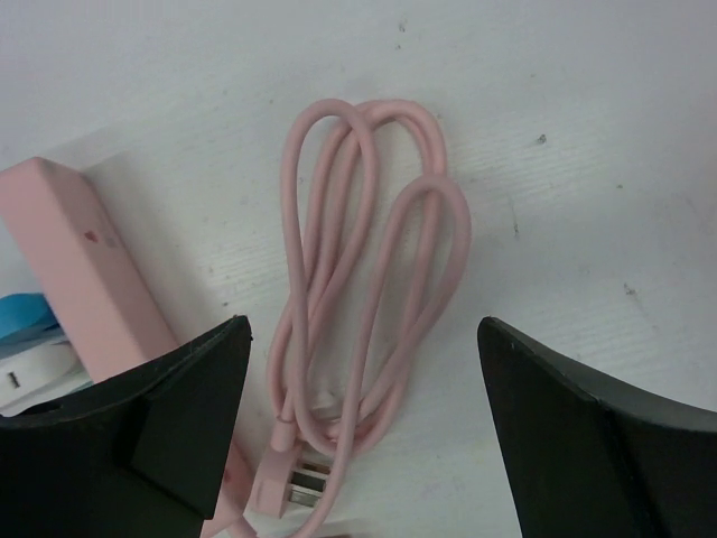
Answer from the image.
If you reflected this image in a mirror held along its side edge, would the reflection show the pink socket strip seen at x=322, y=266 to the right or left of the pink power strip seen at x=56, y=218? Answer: left
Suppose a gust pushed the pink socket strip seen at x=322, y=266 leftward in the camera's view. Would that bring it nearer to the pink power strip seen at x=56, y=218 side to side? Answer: yes
